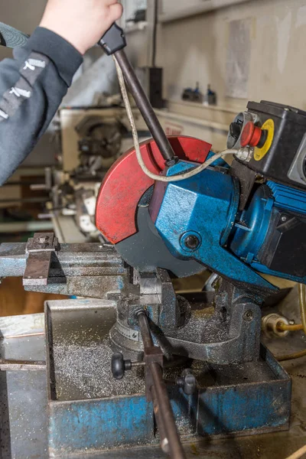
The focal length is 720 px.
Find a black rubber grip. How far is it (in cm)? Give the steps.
Pixel: (113, 40)
Endpoints: (106, 53), (119, 27)
Apparent size = sqrt((119 - 106)^2 + (53 - 27)^2) = 29 px
Real size: about 5.7 cm
Depth = focal length * real size / apparent size = 720 * 5.7 / 29 = 141.5 cm
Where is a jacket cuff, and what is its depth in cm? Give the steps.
Pixel: (56, 52)
Endpoints: (34, 31), (76, 70)
Apparent size = sqrt((76 - 34)^2 + (70 - 31)^2) = 57 px
Real size: about 10.6 cm
Depth = focal length * real size / apparent size = 720 * 10.6 / 57 = 133.9 cm
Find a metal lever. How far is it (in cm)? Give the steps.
Pixel: (137, 89)
Endpoints: (108, 30), (172, 163)
Apparent size = sqrt((172 - 108)^2 + (163 - 30)^2) = 148 px
Real size: about 29.0 cm
Depth = focal length * real size / apparent size = 720 * 29.0 / 148 = 141.1 cm
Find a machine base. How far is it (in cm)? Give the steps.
Pixel: (126, 403)
Endpoints: (48, 375), (289, 412)
Apparent size = sqrt((289 - 48)^2 + (412 - 375)^2) = 244 px
Real size: about 51.4 cm
Depth = focal length * real size / apparent size = 720 * 51.4 / 244 = 151.7 cm
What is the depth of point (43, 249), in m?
1.622
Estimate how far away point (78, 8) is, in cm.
133.7
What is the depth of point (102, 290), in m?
1.654
